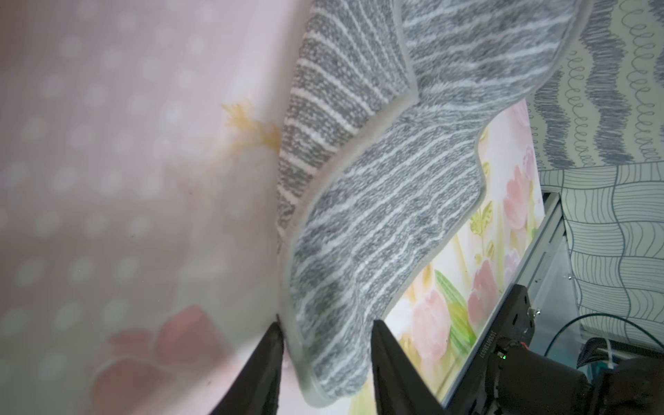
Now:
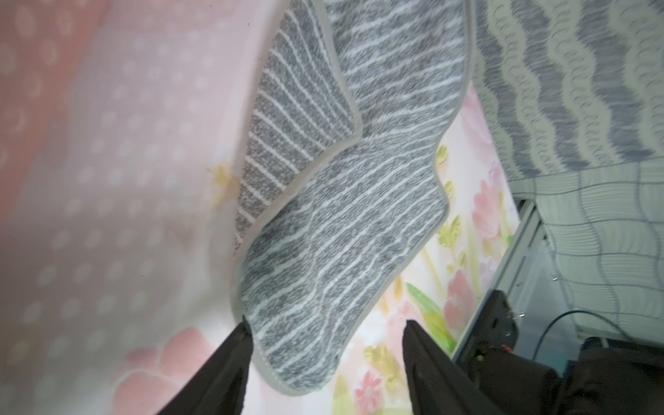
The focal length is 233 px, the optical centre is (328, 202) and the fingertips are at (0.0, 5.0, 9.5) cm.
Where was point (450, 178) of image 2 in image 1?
[488, 159]
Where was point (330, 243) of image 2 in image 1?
[363, 219]
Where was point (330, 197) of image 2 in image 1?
[365, 163]
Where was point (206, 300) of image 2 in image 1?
[218, 274]
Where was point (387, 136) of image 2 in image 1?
[440, 111]
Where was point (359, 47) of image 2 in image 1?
out of view
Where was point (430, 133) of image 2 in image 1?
[489, 108]
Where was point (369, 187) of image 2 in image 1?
[408, 156]
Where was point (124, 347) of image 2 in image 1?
[107, 329]
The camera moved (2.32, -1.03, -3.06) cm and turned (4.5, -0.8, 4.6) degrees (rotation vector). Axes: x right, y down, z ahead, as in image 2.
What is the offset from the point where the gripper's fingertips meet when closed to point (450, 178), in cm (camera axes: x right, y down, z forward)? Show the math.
In image 1: (488, 159)
Lens distortion: small
Without the rotation = (488, 159) rotated by (-4.5, 0.8, -4.6) degrees = (487, 165)
Disparity in x = 487 - 450 = 37 px
Pixels from centre = 487 - 328 = 159 px
Depth = (focal length * move right - pixels from centre * move ahead) / disparity = (233 * 2.32 - 159 * (-3.06)) / 37 = (540.56 - (-486.54)) / 37 = 1027.1 / 37 = 27.8 cm
Right of the camera: about 14.6 cm
Down from the camera: about -2.7 cm
Offset = (right, down, depth) - fingertips = (14.6, -2.7, 27.8) - (0.0, 5.0, 9.5) = (14.6, -7.7, 18.3) cm
Between the fingers? no
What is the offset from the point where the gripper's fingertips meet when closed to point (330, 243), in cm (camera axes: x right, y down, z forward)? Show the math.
In image 1: (363, 219)
Lens distortion: small
Without the rotation = (363, 219) rotated by (-4.5, 0.8, -4.6) degrees = (369, 235)
Disparity in x = 369 - 330 = 39 px
Pixels from centre = 369 - 328 = 41 px
Depth = (focal length * move right - pixels from centre * move ahead) / disparity = (233 * 2.32 - 41 * (-3.06)) / 39 = (540.56 - (-125.46)) / 39 = 666.02 / 39 = 17.1 cm
Right of the camera: about 0.2 cm
Down from the camera: about 2.8 cm
Offset = (right, down, depth) - fingertips = (0.2, 2.8, 17.1) - (0.0, 5.0, 9.5) = (0.2, -2.2, 7.6) cm
Between the fingers? no
